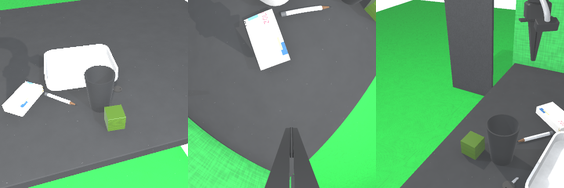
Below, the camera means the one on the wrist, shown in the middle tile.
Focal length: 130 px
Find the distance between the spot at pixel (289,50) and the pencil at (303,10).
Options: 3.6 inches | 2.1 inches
3.6 inches
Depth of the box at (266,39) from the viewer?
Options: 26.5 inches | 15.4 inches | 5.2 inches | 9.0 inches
9.0 inches
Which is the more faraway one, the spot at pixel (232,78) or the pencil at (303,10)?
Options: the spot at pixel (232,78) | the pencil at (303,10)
the spot at pixel (232,78)
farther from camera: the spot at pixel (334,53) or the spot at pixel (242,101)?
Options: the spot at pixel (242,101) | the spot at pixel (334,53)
the spot at pixel (242,101)
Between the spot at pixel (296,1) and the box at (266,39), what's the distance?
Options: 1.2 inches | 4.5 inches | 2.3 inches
4.5 inches
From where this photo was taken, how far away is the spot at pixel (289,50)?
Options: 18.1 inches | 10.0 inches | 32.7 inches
10.0 inches
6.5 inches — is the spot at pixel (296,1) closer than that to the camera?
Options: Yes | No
No
